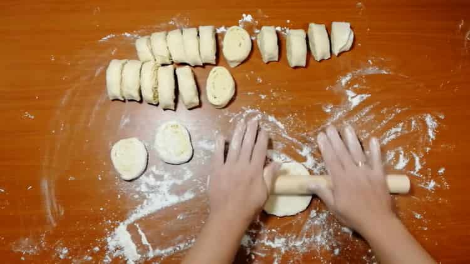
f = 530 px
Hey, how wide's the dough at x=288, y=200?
About 9.2 centimeters, judging by the image.
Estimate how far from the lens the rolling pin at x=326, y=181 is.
83.9 centimeters.
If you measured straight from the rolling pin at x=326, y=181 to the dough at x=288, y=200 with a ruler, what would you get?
They're about 7.2 centimeters apart.
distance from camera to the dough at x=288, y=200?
Looks like 86.6 centimeters.
